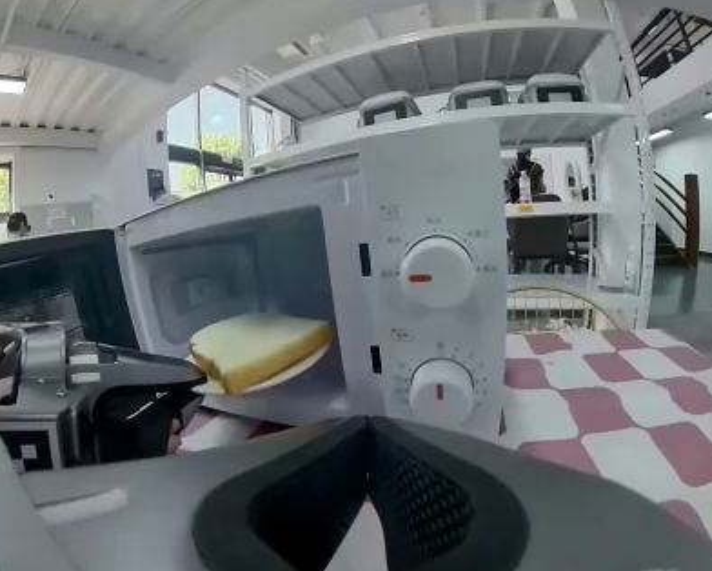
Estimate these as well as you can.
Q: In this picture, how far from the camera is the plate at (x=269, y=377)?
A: 0.7 feet
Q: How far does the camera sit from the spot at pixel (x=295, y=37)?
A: 5.7 feet
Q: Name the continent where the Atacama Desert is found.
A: The Atacama Desert is in South America.
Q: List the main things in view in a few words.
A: Microwave, bread, plate, grippers, checkered tablecloth, shelves, windows, stairs
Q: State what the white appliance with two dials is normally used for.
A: It is normally used to heat or cook food.
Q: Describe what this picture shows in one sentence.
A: A robotic gripper holds a plate with a slice of bread in front of an open white microwave on a checkered tablecloth, with white shelves behind it.
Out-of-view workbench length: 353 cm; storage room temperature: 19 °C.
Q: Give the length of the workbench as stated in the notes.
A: 353 cm
